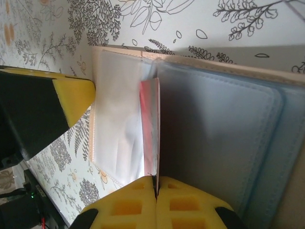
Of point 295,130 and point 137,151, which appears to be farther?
point 137,151

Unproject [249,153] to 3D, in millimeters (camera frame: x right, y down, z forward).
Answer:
(41, 16, 79)

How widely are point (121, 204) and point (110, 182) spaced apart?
11.0 cm

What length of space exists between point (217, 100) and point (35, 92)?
109 millimetres

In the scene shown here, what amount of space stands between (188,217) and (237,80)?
0.057m

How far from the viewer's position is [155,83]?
9.4cm

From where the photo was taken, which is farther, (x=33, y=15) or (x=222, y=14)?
(x=33, y=15)

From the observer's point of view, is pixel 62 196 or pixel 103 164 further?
pixel 62 196

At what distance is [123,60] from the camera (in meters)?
0.131

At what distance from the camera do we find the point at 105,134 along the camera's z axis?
0.164 m

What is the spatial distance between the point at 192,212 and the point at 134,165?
0.084 meters

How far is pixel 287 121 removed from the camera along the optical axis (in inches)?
2.74

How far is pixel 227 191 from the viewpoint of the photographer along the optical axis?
88 mm

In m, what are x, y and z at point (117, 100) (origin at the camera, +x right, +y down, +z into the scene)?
(-0.026, -0.011, 0.143)

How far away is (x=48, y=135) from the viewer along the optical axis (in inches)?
5.09

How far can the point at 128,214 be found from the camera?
7.1cm

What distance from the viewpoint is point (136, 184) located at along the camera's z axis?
8.1 cm

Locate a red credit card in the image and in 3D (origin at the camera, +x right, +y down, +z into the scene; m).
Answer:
(149, 119), at (-0.002, 0.003, 0.103)
